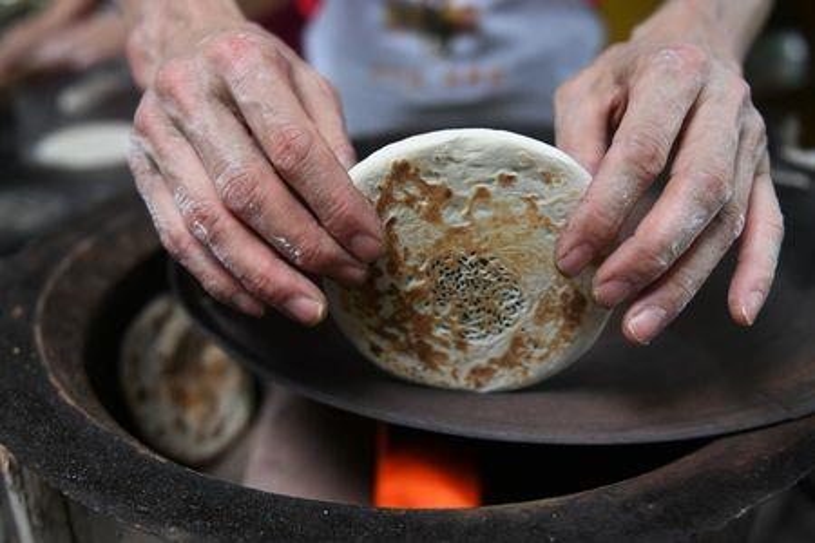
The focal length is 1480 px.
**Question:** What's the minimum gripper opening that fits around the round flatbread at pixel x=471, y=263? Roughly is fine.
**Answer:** Something like 11 cm.

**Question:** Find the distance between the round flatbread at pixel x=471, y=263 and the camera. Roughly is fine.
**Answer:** I'd estimate 60 cm.

